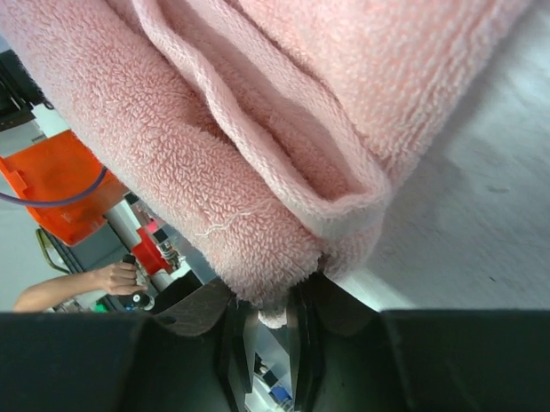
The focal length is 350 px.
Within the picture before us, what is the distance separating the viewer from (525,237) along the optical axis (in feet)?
0.234

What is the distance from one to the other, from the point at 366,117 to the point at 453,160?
2.1 centimetres

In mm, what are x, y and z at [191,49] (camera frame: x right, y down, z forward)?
(-22, -41, 90)

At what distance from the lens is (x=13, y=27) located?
0.341 feet

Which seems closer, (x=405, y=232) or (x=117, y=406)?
(x=117, y=406)

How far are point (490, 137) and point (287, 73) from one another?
4.5cm

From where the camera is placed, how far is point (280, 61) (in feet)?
0.272

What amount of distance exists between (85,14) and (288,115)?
66 mm

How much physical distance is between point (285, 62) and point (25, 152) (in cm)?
134.2

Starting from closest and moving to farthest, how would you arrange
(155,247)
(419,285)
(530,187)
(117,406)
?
(117,406) → (530,187) → (419,285) → (155,247)

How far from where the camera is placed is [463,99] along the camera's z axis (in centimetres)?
6.4

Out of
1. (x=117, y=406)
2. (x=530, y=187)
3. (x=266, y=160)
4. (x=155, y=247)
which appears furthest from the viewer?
(x=155, y=247)

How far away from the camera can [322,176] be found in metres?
0.089

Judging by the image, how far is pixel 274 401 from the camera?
96.6 centimetres

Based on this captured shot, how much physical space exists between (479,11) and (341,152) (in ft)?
0.134

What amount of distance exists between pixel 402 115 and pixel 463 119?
12mm

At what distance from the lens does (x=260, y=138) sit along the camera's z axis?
0.089 meters

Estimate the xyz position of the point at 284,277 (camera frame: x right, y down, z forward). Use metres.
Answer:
(0.003, 0.019, 0.092)

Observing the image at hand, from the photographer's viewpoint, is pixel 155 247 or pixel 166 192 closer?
pixel 166 192

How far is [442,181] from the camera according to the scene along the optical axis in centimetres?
7.9

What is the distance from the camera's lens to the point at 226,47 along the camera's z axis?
9.2 centimetres

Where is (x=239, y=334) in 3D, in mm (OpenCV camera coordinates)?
(-8, 29, 78)

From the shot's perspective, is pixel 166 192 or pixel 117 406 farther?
pixel 166 192
